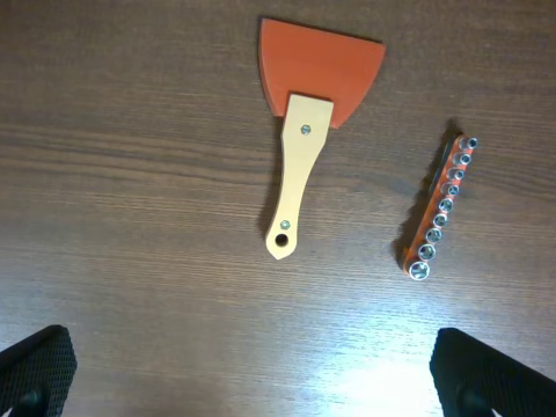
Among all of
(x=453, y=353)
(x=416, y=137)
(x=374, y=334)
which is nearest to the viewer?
(x=453, y=353)

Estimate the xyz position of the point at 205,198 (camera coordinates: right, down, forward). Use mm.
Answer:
(-61, -8, 311)

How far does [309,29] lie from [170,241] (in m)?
0.204

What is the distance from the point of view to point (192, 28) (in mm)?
292

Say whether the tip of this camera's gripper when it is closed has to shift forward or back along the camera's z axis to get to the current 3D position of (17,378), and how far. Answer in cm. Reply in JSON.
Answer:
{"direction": "back", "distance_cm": 2.5}

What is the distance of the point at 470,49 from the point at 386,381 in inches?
11.46

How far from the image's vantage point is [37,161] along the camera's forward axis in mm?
297

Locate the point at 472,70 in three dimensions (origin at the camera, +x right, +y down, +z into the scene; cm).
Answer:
(15.5, -11.1, 31.3)

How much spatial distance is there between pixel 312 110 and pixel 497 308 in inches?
9.39

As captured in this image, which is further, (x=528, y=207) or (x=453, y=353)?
(x=528, y=207)

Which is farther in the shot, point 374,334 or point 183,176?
point 374,334

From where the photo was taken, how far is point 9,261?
0.307 m

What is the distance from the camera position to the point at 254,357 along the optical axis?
1.095 ft

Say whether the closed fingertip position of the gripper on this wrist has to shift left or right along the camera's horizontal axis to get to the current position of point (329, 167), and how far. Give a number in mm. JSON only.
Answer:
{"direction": "right", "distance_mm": 49}

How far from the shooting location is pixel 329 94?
0.973ft

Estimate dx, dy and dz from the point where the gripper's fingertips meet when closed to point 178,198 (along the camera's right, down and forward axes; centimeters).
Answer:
(-7.6, -4.3, 21.5)

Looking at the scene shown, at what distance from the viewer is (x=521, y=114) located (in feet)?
1.051

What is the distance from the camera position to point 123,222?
309 millimetres

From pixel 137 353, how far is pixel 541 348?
0.361 metres

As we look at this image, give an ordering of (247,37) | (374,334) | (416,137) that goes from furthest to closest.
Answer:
1. (374,334)
2. (416,137)
3. (247,37)

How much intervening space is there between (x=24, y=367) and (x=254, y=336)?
27.4cm

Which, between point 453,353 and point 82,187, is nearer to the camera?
point 453,353

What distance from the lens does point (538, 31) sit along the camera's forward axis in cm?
31.2

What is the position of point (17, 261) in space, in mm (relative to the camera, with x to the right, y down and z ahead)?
(-225, 46, 307)

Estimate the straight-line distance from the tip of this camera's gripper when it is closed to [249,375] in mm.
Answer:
268

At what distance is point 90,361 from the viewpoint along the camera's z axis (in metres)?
0.324

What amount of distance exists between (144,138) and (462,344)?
0.909 feet
